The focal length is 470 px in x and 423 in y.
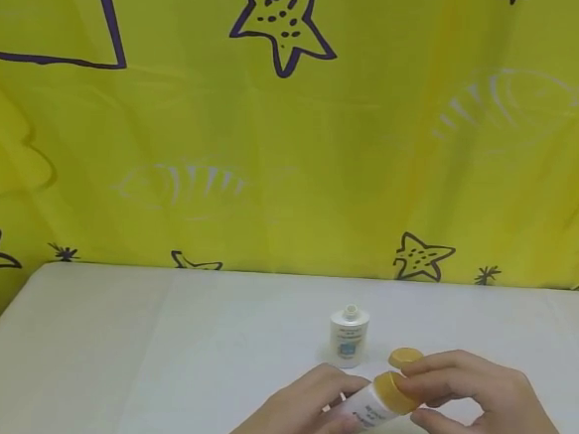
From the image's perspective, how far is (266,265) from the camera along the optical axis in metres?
0.68

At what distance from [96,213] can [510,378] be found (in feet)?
1.73

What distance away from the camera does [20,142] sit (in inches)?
22.18

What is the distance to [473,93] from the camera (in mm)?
454

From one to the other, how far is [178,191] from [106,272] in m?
0.19

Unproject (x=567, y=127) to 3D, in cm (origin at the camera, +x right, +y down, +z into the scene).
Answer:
(29.0, -10.5, 45.9)

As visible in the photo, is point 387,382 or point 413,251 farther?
point 413,251

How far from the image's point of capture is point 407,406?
0.38m

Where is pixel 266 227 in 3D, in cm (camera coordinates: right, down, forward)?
(-2.8, 1.6, 63.1)

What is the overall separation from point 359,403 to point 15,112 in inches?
18.56

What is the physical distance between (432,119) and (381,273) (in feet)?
0.91

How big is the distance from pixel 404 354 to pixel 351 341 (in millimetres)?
80

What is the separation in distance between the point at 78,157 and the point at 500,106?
0.46 meters

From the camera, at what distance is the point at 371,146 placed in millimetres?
509

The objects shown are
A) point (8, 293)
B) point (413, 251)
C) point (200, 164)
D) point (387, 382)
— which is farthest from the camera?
point (8, 293)

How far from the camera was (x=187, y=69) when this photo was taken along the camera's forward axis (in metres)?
0.47

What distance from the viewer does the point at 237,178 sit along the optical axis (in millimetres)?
575

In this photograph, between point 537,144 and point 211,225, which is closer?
point 537,144

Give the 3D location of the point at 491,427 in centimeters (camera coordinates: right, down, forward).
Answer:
(14.9, 17.4, 32.6)

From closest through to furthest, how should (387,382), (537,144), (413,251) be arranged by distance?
(387,382) < (537,144) < (413,251)

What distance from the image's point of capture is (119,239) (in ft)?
2.21

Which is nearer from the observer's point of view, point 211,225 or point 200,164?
point 200,164

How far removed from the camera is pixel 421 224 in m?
0.60
